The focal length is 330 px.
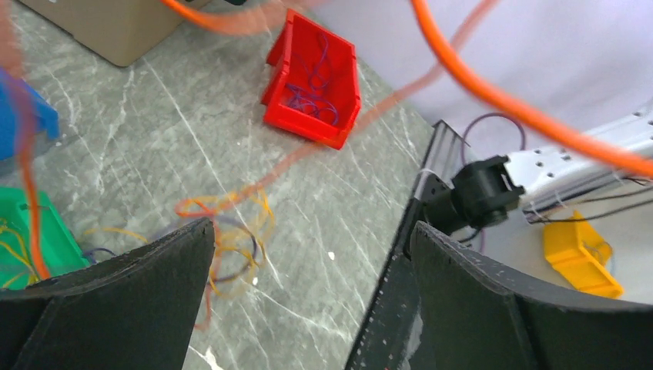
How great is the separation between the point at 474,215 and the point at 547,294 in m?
0.411

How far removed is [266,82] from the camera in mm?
499

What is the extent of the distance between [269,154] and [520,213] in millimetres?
614

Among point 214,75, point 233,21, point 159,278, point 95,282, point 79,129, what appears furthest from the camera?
point 233,21

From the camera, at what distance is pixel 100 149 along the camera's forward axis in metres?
0.324

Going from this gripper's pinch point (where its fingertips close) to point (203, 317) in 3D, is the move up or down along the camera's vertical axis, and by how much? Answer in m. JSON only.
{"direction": "down", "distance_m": 0.103}

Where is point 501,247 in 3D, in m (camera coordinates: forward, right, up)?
(0.638, 0.340, -0.117)

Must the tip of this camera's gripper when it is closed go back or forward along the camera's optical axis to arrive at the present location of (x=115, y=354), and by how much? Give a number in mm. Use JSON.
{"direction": "back", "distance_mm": 70}

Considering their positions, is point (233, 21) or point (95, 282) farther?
point (233, 21)

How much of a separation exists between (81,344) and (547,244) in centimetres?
85.8

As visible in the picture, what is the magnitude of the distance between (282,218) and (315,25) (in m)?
0.298

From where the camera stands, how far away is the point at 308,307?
1.206ft

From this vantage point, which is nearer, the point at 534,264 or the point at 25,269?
the point at 25,269

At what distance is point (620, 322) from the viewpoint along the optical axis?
0.045 metres

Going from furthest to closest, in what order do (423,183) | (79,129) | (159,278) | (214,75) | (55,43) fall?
(423,183), (214,75), (55,43), (79,129), (159,278)

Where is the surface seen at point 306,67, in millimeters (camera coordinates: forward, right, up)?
(553, -31, 199)

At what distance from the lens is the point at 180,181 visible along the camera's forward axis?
13.94 inches

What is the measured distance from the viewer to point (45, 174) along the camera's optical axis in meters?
0.290

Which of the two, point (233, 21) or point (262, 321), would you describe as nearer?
point (262, 321)

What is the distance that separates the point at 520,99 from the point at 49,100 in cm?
74.1

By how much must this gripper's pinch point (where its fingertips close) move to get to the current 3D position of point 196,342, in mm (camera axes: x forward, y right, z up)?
(144, -109, -121)

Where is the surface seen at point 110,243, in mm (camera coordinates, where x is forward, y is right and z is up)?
(293, -191, -50)

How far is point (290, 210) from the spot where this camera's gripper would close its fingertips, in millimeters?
268

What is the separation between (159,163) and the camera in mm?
350

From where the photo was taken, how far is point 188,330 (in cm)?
12.1

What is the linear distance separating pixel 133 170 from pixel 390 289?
0.337 m

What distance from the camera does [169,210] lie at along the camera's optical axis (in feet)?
1.093
